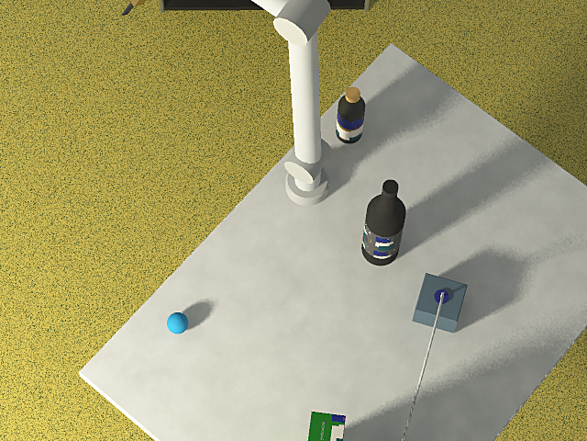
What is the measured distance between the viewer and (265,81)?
13.324ft

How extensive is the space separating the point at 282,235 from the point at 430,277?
322mm

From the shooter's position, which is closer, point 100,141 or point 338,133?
point 338,133

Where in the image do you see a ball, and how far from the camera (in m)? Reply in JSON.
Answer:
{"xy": [177, 322], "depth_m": 3.045}

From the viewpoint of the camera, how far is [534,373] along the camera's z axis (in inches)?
120.38

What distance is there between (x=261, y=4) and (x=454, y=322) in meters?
0.781

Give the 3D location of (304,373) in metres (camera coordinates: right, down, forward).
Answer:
(0.021, 0.301, 3.051)

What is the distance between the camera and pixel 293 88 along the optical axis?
2803mm

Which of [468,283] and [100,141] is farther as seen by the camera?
[100,141]

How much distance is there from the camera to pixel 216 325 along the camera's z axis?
3088mm

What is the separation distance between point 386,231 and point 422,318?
8.15 inches

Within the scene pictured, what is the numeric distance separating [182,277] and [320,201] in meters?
0.324

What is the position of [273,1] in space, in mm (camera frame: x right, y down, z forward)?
(-33, -370, 2623)

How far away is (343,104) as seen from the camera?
3133 mm

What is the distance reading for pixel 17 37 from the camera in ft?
13.463

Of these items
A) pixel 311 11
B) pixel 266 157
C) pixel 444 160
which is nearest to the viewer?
pixel 311 11

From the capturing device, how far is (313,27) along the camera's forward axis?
259.1 centimetres

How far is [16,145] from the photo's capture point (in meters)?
3.977
